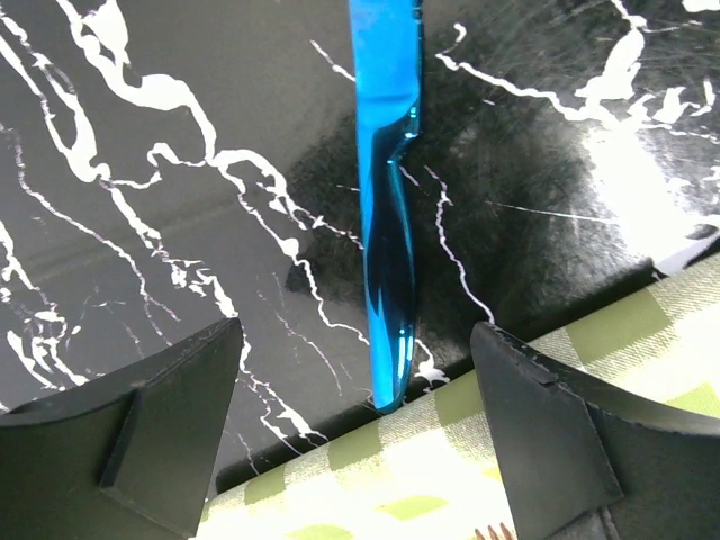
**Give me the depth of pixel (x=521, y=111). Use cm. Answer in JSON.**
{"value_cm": 12.6}

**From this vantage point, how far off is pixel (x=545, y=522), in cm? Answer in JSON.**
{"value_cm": 9.2}

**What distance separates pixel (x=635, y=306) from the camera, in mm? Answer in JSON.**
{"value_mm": 124}

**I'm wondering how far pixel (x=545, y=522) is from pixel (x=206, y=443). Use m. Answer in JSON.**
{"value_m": 0.084}

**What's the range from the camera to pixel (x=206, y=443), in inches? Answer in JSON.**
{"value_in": 4.5}

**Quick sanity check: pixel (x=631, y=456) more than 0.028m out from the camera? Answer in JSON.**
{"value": true}

